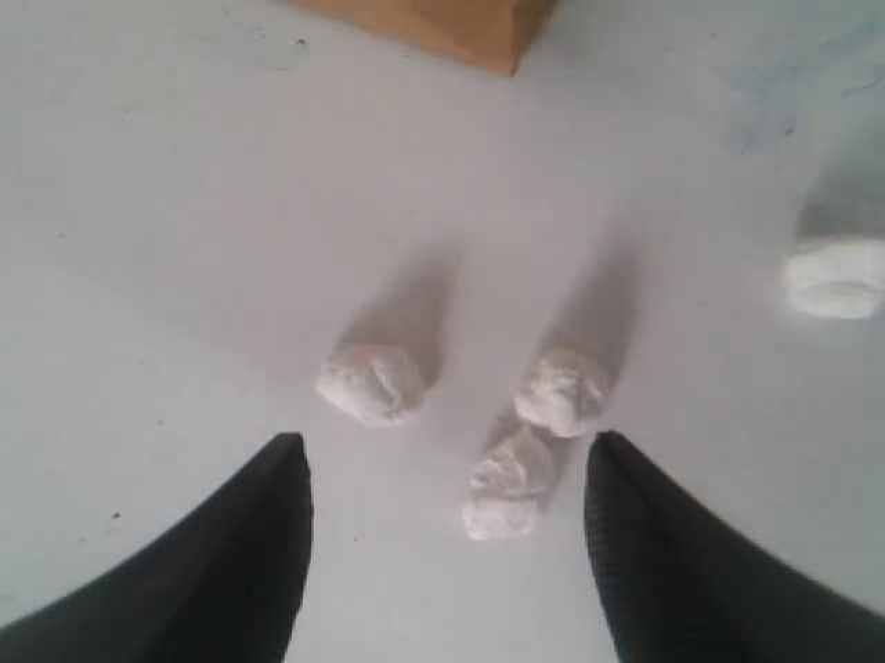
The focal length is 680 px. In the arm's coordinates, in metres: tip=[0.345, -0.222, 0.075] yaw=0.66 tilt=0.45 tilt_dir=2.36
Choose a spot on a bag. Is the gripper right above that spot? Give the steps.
Bag: pixel (484, 33)
Going straight down, the gripper lands at: (460, 443)
Offset right in the picture ≈ 0.007 m
Offset up in the picture ≈ 0.100 m
Picture right, in the arm's axes = (cos(yaw), sin(yaw)) = (cos(0.66), sin(0.66)) = (0.790, 0.613)
Picture up, in the arm's axes = (-sin(yaw), cos(yaw)) = (-0.613, 0.790)
Move = offset right · picture right + offset up · picture up = 0.007 · (0.790, 0.613) + 0.100 · (-0.613, 0.790) = (-0.056, 0.083) m
New position = tip + move = (0.345, -0.222) + (-0.056, 0.083) = (0.289, -0.139) m
Length of the move = √((-0.056)² + 0.083²) = 0.100 m
Lined up (within 0.02 m)? 0.100 ≥ 0.02, so no
